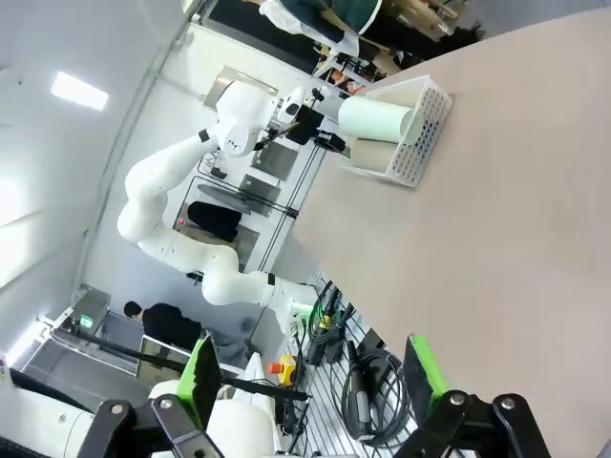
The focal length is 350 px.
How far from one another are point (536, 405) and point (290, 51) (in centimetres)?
457.4

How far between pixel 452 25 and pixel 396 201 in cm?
268.8

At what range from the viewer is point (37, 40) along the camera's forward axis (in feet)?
4.933

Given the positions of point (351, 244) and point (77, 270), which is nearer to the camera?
point (351, 244)

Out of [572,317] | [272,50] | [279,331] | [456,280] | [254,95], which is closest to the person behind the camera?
[572,317]

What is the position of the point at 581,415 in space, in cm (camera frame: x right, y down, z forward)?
(24.4, 15.5, 20.7)

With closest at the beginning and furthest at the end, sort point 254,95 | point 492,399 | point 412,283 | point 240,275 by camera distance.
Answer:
point 492,399 → point 412,283 → point 254,95 → point 240,275

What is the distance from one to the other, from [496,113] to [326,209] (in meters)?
0.621

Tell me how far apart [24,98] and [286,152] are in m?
3.080

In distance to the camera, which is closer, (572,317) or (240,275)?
(572,317)

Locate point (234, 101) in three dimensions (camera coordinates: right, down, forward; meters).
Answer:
(-0.162, -0.312, 0.725)

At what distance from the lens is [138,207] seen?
0.875 meters

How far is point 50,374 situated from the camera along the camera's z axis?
2573 millimetres

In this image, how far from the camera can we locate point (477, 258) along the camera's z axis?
41.6 centimetres

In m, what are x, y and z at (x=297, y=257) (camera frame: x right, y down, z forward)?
(-0.101, 0.183, 3.836)

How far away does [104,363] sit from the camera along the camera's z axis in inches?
121.39

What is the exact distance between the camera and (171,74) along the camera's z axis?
374.4 cm

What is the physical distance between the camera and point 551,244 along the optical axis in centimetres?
31.4

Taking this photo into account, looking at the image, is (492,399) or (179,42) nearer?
(492,399)

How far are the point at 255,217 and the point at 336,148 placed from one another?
3.618m

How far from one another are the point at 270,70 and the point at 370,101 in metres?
3.890

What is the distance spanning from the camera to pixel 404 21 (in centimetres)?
208.5

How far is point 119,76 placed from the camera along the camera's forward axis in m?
2.919
